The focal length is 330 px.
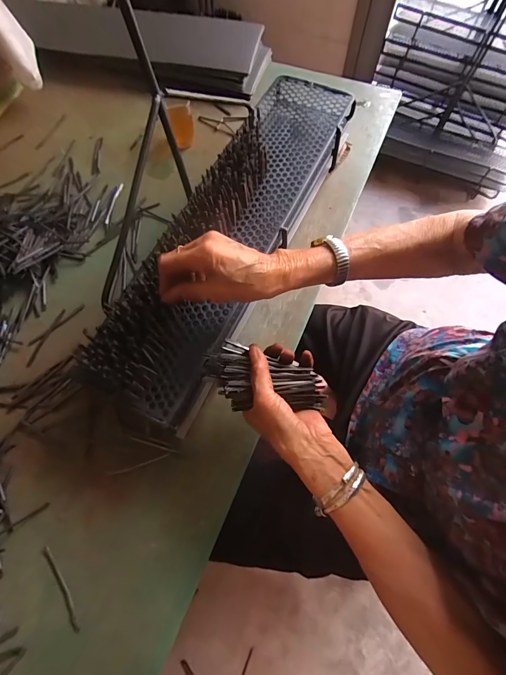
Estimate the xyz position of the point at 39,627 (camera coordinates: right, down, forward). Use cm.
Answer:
(-23.8, 32.4, 36.3)

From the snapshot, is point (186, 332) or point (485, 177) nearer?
point (186, 332)

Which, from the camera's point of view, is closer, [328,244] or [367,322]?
[328,244]

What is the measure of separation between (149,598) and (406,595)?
27.4 cm

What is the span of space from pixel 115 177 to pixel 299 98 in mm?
371

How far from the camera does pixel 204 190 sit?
44.9cm

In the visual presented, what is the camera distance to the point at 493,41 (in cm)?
109.7

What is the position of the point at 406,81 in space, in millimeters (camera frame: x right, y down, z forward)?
(641, -1067, 1357)

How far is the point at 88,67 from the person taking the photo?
737 mm

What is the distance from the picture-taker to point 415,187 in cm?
135.8

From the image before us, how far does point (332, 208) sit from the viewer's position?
582 mm

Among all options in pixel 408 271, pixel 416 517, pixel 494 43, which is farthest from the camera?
pixel 494 43

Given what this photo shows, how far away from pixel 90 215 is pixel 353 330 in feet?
1.695

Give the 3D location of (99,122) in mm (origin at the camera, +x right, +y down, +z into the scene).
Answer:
(-327, -457, 691)

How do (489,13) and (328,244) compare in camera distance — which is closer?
(328,244)

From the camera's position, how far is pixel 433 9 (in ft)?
4.061

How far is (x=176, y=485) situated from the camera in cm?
41.1

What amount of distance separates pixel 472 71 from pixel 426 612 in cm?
168.7

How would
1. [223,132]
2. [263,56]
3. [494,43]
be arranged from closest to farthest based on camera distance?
1. [223,132]
2. [263,56]
3. [494,43]

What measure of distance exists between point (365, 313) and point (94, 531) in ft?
1.691

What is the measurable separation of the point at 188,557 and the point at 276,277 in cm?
33.4

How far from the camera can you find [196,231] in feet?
1.378

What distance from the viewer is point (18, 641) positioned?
35.9 cm
